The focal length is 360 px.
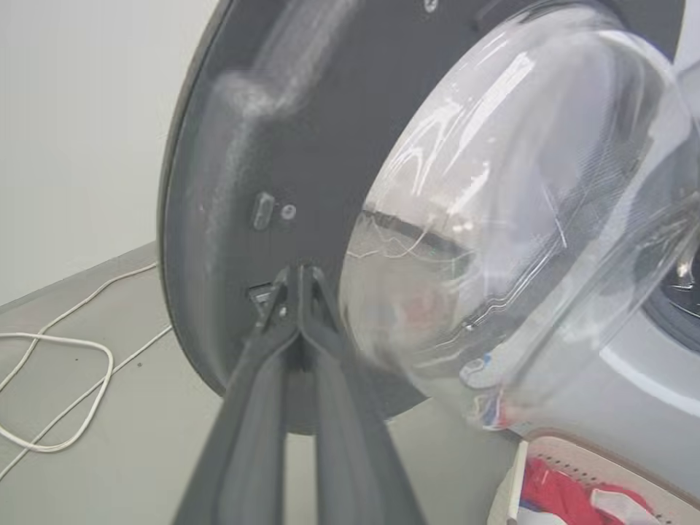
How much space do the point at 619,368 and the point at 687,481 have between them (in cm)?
20.9

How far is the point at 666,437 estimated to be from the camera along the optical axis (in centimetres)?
53.7

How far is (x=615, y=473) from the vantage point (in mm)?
530

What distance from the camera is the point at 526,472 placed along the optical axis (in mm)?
534

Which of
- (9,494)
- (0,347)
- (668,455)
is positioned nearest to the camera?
(9,494)

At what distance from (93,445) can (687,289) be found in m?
0.900

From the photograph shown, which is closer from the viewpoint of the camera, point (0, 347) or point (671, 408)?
point (671, 408)

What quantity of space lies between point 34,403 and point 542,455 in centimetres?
85.4

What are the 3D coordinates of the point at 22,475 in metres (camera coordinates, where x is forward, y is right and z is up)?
(0.493, -0.503, -0.331)

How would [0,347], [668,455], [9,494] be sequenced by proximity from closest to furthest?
[9,494], [668,455], [0,347]

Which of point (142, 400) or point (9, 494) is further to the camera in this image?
point (142, 400)

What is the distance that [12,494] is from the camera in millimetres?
470

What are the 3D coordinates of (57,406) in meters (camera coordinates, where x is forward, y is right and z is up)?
(0.596, -0.530, -0.263)

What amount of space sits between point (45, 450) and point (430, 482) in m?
0.630

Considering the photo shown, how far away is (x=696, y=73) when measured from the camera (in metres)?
0.374

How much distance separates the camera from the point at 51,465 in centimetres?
51.4

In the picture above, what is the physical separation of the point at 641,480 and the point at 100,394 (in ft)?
2.872

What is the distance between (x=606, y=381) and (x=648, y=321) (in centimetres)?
10.8

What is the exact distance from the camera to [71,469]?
51.6cm

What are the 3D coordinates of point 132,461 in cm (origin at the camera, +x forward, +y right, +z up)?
(54.2, -34.8, -32.1)

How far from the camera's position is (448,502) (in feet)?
1.899

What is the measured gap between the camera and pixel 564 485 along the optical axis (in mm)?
511

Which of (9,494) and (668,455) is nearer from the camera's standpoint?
(9,494)
